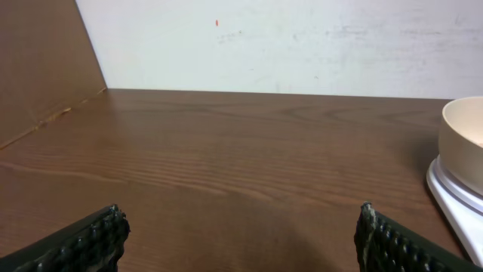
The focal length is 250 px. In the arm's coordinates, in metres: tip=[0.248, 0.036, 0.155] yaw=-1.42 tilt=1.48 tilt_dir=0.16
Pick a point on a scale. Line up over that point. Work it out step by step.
Scale: at (460, 201)
Spot straight below the gripper: below the image
Gap right in the image: about 0.235 m
Gap up in the image: about 0.130 m
Image right, in the arm's axes = (cos(yaw), sin(yaw)) = (cos(-1.42), sin(-1.42)) = (0.150, -0.989)
Image up, in the arm's axes = (-sin(yaw), cos(yaw)) = (0.989, 0.150)
Move = gap right * image right + gap up * image up = 0.235 * (0.150, -0.989) + 0.130 * (0.989, 0.150) = (0.164, -0.213) m
Target = tip + move = (0.248, 0.036) + (0.164, -0.213) = (0.412, -0.177) m
Length of the move = sqrt(0.164^2 + (-0.213)^2) = 0.269 m
Lined up to begin with (within 0.02 m)? 0.269 >= 0.02, so no
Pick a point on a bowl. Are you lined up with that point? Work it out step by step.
Bowl: at (460, 143)
Spot straight below the gripper: below the image
Gap right in the image: about 0.218 m
Gap up in the image: about 0.145 m
Image right, in the arm's axes = (cos(yaw), sin(yaw)) = (cos(-1.42), sin(-1.42)) = (0.150, -0.989)
Image up, in the arm's axes = (-sin(yaw), cos(yaw)) = (0.989, 0.150)
Move = gap right * image right + gap up * image up = 0.218 * (0.150, -0.989) + 0.145 * (0.989, 0.150) = (0.176, -0.194) m
Target = tip + move = (0.248, 0.036) + (0.176, -0.194) = (0.424, -0.158) m
Length of the move = sqrt(0.176^2 + (-0.194)^2) = 0.262 m
Lined up (within 0.02 m)? 0.262 >= 0.02, so no
